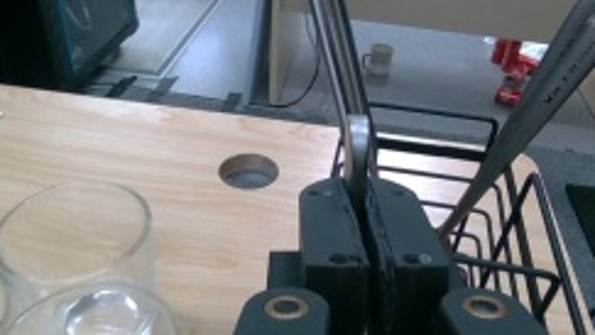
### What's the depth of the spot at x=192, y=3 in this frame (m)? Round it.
2.54 m from the camera.

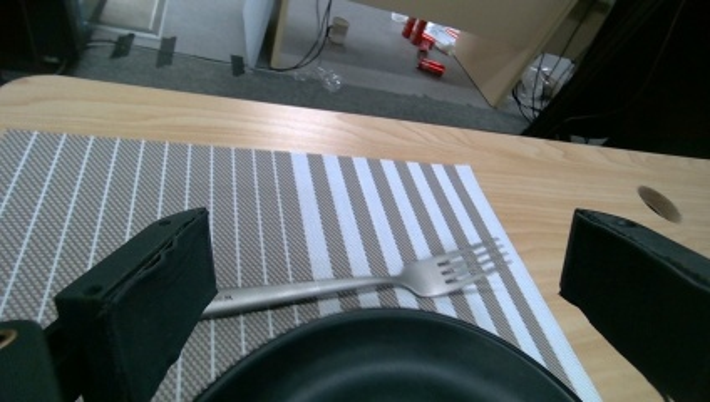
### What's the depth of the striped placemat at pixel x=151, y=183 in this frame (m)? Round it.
0.20 m from the camera.

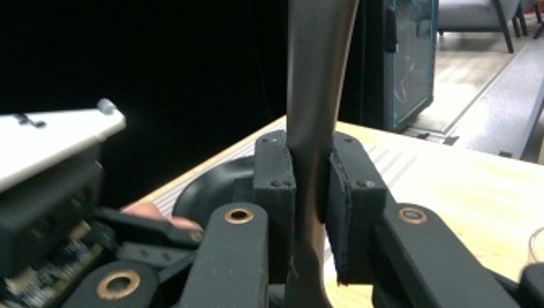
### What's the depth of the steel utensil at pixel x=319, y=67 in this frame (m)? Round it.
0.08 m from the camera.

